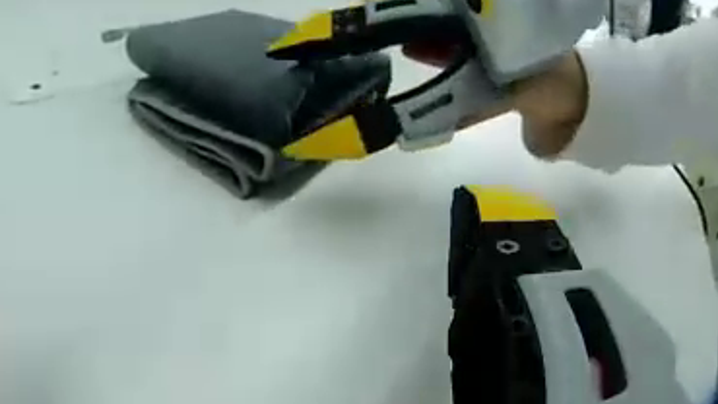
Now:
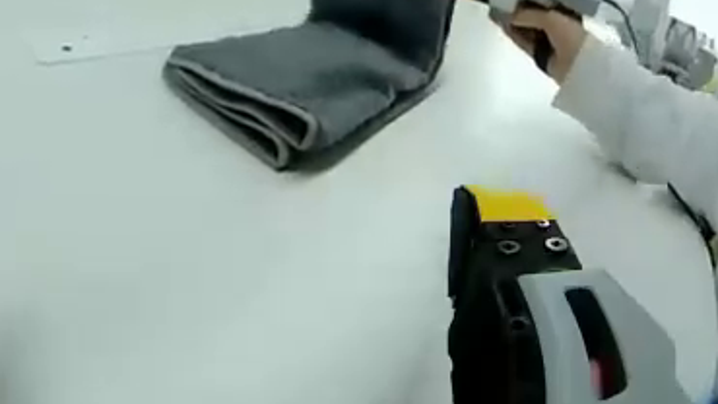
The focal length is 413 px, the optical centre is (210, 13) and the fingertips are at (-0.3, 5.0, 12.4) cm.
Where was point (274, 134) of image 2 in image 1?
[233, 164]
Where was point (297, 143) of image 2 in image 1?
[256, 172]
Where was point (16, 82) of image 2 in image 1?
out of view
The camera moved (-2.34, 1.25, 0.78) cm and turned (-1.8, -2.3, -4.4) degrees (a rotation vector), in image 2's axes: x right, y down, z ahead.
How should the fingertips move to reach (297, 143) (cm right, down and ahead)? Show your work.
In image 1: (256, 172)
Lens distortion: too large to triangulate
Estimated depth ≈ 22.9 cm
Right of the camera ≈ 5.1 cm
Down from the camera ≈ 7.6 cm
Offset = (right, down, depth) − fingertips = (5.1, 7.6, 22.9) − (-0.3, 5.0, 12.4) = (5.4, 2.6, 10.5) cm
Is that point where the fingertips would close? no
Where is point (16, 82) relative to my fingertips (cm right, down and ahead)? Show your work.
In image 1: out of view, so can't triangulate
Estimated depth ≈ 28.7 cm
Right of the camera ≈ -14.7 cm
Down from the camera ≈ 5.3 cm
Offset = (right, down, depth) − fingertips = (-14.7, 5.3, 28.7) − (-0.3, 5.0, 12.4) = (-14.4, 0.3, 16.3) cm
Is that point where the fingertips would close? no
